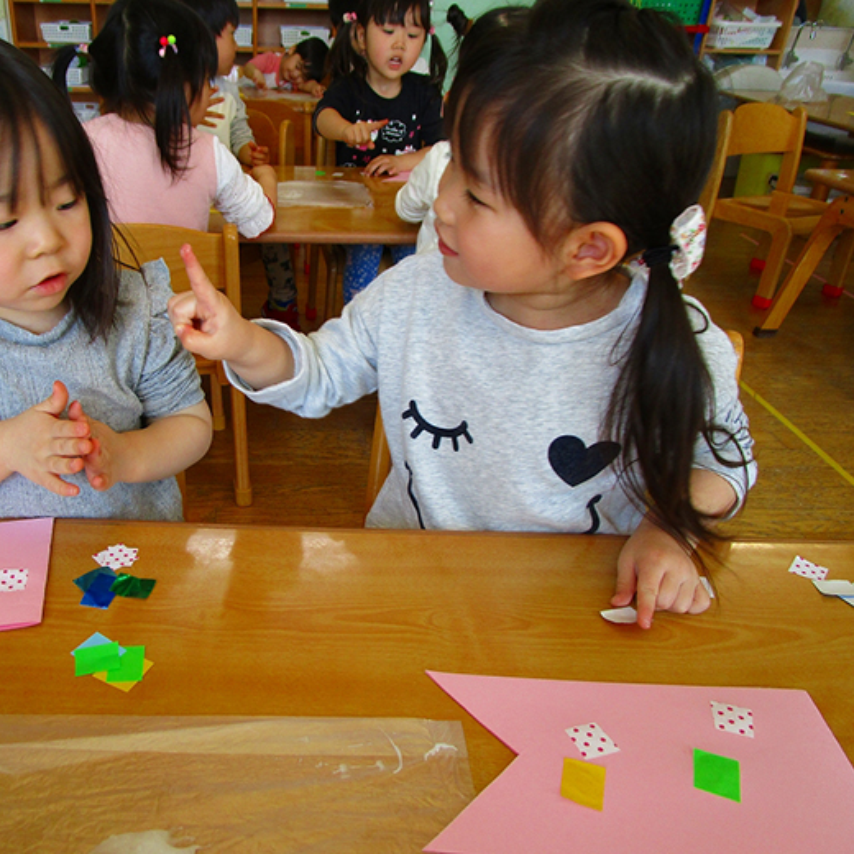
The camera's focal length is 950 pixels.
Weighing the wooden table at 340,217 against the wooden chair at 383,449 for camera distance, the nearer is the wooden chair.
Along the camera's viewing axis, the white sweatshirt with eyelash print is 65.2 centimetres out.
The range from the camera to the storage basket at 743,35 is 290.1 centimetres.
